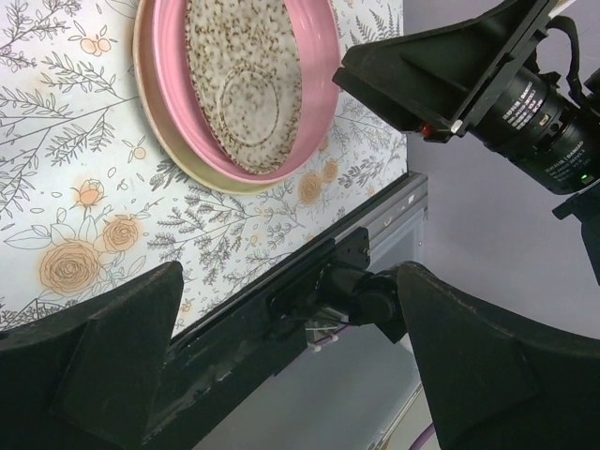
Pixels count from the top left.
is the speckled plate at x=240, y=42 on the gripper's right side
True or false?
False.
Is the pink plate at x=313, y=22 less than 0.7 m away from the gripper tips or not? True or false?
True.
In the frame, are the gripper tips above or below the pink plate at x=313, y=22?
Below.
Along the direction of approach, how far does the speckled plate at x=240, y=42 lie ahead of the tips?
Approx. 22.9 cm.
